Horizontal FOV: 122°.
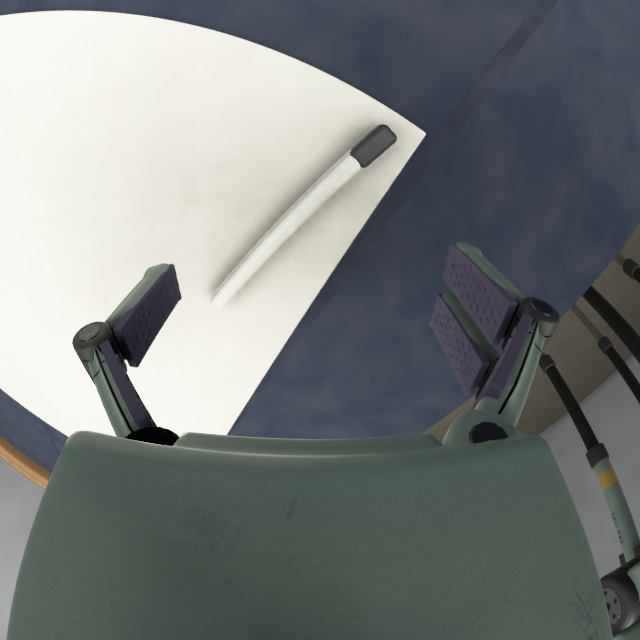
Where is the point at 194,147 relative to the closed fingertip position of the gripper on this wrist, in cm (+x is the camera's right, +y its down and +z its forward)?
(-6.3, -7.6, 0.5)

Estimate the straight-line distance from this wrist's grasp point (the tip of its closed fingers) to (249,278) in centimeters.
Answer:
6.7

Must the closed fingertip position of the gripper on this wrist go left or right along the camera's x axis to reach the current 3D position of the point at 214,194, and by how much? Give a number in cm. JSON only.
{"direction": "left", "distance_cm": 5.4}

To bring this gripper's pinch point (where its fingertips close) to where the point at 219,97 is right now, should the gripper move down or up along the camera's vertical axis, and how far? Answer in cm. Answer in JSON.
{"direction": "up", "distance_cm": 9.7}

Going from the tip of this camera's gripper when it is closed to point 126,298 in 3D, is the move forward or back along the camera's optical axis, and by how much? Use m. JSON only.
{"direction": "back", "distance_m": 0.032}

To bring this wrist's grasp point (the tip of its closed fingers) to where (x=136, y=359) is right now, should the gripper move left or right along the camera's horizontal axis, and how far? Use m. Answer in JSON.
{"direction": "left", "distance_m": 0.061}

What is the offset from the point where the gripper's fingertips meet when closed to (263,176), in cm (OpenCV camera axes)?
(-2.5, -5.9, 1.6)

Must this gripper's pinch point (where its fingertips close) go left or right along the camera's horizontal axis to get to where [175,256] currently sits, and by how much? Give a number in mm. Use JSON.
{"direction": "left", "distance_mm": 88}

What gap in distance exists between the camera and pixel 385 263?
0.575 ft

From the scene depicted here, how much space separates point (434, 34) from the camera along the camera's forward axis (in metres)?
0.093

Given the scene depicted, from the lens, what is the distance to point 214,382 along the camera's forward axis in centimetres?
24.6

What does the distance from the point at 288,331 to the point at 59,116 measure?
0.229 metres

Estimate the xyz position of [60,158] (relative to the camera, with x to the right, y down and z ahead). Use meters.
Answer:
(-0.178, -0.111, 0.129)

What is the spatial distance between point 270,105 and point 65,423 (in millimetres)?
550

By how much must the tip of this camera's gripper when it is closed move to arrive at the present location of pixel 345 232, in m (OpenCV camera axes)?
(0.019, -0.032, 0.033)

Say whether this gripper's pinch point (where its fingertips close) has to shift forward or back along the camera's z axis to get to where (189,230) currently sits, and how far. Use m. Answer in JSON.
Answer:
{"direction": "forward", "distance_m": 0.035}

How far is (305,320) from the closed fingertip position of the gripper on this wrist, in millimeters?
76

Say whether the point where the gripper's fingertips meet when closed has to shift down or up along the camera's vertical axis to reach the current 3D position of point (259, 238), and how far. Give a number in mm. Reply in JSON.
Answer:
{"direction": "up", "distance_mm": 30}

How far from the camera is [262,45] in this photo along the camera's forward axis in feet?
0.339

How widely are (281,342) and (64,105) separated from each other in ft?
0.766
